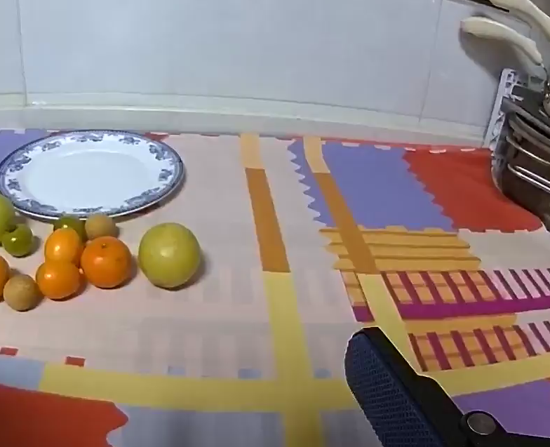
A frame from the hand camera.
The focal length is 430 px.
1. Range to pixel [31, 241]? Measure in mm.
335 millimetres.
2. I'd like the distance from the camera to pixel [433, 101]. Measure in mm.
The camera is 625 millimetres from pixel [433, 101].
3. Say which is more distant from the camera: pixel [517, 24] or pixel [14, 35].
Farther: pixel [517, 24]
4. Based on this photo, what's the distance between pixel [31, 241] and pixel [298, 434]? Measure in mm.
Around 272 millimetres.
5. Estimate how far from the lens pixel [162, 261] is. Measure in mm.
Close to 320 millimetres.
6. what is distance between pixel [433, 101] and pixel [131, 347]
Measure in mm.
Roughly 561 millimetres in a straight line.
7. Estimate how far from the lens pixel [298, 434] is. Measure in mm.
Pixel [298, 434] sits about 249 millimetres away.
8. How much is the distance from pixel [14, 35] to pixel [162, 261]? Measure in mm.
About 420 millimetres.
